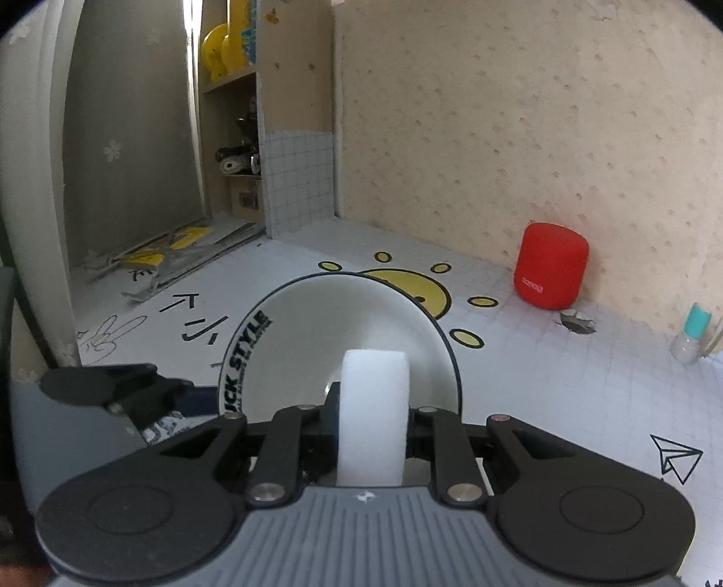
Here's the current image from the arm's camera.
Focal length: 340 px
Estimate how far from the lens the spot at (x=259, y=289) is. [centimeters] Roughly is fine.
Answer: 37 centimeters
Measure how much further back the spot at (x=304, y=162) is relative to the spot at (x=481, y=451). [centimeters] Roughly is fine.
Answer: 40 centimeters
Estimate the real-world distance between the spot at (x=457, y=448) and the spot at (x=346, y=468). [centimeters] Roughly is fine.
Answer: 3 centimeters
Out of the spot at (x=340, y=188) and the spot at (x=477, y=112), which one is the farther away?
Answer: The spot at (x=340, y=188)
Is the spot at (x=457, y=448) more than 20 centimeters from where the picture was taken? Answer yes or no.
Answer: No
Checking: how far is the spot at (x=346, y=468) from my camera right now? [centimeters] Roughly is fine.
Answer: 9 centimeters
